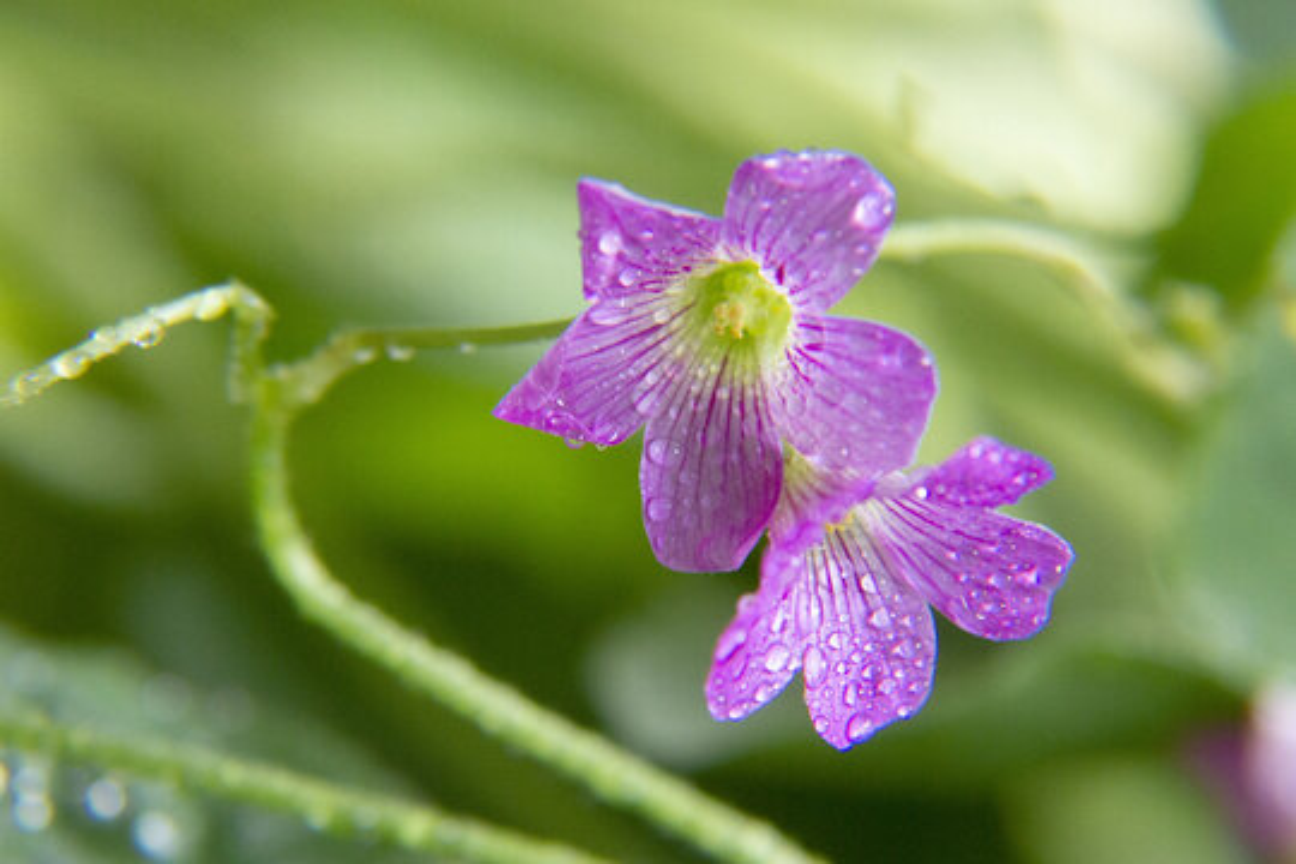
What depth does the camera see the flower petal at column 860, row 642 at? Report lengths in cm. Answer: 8.5 cm
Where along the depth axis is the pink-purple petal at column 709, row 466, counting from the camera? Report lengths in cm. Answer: 8.3 cm
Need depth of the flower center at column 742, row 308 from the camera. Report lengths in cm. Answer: 8.7 cm
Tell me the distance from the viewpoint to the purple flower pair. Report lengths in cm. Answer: 8.3 cm
